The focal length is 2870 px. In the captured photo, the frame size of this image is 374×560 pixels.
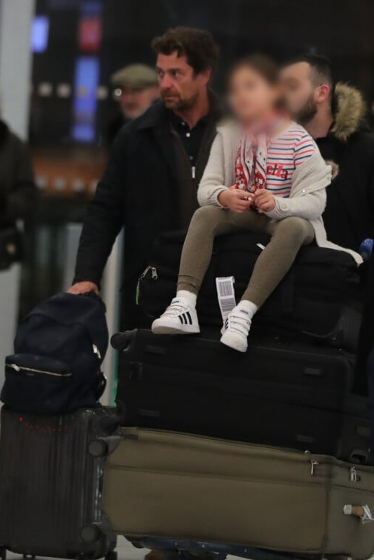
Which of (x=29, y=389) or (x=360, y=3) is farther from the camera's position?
(x=360, y=3)

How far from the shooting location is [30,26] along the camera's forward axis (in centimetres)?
2210

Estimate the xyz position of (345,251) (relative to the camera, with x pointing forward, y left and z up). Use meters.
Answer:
(8.20, -0.45, 0.08)

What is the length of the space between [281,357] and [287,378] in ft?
0.20

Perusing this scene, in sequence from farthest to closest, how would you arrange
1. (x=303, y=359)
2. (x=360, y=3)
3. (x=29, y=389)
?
1. (x=360, y=3)
2. (x=29, y=389)
3. (x=303, y=359)

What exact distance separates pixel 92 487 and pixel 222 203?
149 centimetres

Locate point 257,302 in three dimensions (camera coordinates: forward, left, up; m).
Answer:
(8.01, -0.20, -0.06)

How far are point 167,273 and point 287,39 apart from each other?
46.0ft

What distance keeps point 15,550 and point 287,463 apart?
6.16ft

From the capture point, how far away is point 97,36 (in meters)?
22.2

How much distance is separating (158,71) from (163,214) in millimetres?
526

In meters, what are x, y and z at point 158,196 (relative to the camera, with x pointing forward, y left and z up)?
(10.01, 0.10, 0.29)

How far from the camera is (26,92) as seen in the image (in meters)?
22.2

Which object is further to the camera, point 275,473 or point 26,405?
point 26,405

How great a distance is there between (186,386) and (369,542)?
0.82m

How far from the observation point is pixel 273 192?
842cm

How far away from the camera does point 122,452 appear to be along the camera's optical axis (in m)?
8.28

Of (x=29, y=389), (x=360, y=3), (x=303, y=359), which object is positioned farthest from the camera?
(x=360, y=3)

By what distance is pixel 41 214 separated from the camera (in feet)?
73.1

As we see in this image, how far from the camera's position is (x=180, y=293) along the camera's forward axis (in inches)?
322

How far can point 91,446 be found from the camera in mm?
8201

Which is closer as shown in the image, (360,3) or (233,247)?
(233,247)

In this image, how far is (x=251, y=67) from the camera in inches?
331
